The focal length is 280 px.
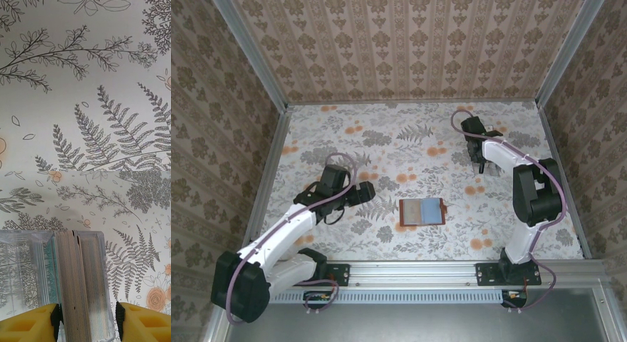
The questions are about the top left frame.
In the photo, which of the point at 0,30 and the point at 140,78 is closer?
the point at 0,30

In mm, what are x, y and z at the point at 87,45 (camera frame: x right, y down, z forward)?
(1, -26, 179)

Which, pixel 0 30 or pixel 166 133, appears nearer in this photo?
pixel 0 30

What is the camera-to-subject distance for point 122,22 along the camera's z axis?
7.35 inches

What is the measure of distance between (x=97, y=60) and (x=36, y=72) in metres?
0.04

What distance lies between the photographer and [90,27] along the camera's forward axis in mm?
180

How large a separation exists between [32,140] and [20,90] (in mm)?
31

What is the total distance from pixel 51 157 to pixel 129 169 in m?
0.06

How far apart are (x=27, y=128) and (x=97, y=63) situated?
6.0 centimetres

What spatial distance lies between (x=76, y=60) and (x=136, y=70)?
0.142 ft

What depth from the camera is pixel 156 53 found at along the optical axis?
19.5cm

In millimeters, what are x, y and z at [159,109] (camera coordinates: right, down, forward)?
(54, 17, 195)

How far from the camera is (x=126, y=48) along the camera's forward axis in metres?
0.19

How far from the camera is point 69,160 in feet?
0.58

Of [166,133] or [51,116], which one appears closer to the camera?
[51,116]

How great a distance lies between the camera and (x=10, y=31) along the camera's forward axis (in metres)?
0.17

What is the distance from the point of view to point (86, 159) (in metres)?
0.18

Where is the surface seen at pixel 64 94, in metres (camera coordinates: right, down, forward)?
(-0.013, 0.006, 0.175)

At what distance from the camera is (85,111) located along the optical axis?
17.9 centimetres

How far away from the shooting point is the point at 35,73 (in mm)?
170

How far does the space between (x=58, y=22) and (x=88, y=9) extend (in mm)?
22
